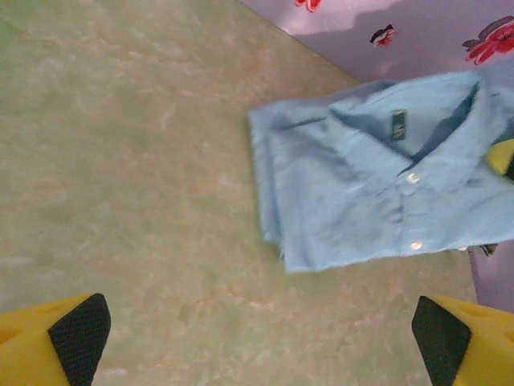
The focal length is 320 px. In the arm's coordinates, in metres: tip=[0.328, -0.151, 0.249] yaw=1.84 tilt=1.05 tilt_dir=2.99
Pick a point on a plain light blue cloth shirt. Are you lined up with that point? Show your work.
Plain light blue cloth shirt: at (350, 195)
Spot straight below the gripper: (104, 311)
Gap right in the picture ≈ 0.233 m
Gap up in the picture ≈ 0.139 m
Picture right, in the arm's axes = (cos(yaw), sin(yaw)) = (cos(1.84), sin(1.84)) = (-0.266, 0.964)
Picture up, in the arm's axes = (-sin(yaw), cos(yaw)) = (-0.964, -0.266)
Move = gap right · picture right + gap up · picture up = 0.233 · (-0.266, 0.964) + 0.139 · (-0.964, -0.266) = (-0.196, 0.188) m
Goal = tip + move = (0.328, -0.151) + (-0.196, 0.188) = (0.132, 0.037) m
Distance to move = √((-0.196)² + 0.188²) = 0.272 m
Lined up (within 0.02 m)? 0.272 ≥ 0.02, so no
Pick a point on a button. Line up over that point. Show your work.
Button: at (413, 178)
Spot straight below the gripper: (104, 311)
Gap right in the picture ≈ 0.257 m
Gap up in the picture ≈ 0.142 m
Picture right, in the arm's axes = (cos(yaw), sin(yaw)) = (cos(1.84), sin(1.84)) = (-0.266, 0.964)
Picture up, in the arm's axes = (-sin(yaw), cos(yaw)) = (-0.964, -0.266)
Move = gap right · picture right + gap up · picture up = 0.257 · (-0.266, 0.964) + 0.142 · (-0.964, -0.266) = (-0.205, 0.210) m
Goal = tip + move = (0.328, -0.151) + (-0.205, 0.210) = (0.123, 0.059) m
Distance to move = √((-0.205)² + 0.210²) = 0.293 m
Lined up before moving (within 0.02 m)? 0.293 ≥ 0.02, so no
